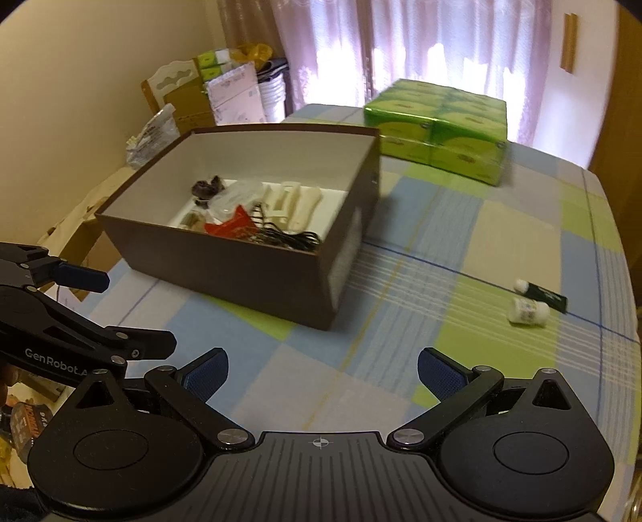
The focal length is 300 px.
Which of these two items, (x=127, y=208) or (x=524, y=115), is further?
(x=524, y=115)

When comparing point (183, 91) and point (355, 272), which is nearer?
point (355, 272)

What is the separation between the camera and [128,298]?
0.38 metres

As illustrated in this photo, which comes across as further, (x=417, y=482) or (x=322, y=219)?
(x=322, y=219)

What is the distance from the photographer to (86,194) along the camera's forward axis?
129.0 cm

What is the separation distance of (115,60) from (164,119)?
776 mm

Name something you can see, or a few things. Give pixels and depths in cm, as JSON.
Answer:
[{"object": "dark green tube", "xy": [541, 295], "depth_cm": 29.7}, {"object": "little white bottle", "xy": [527, 311], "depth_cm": 27.2}]

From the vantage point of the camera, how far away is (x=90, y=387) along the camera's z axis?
0.213 feet

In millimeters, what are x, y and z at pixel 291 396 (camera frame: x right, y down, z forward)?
(-28, 114, 276)

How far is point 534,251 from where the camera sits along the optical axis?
351 mm

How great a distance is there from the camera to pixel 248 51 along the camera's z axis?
127.7cm

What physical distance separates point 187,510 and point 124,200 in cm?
46.6

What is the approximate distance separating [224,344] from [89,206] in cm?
147.5

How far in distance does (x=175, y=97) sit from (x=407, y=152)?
1.10 metres

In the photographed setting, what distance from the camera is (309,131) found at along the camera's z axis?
402 mm

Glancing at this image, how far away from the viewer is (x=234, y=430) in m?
0.06

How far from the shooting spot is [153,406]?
75mm

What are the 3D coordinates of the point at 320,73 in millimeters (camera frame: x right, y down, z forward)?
(7, -1155, 1411)
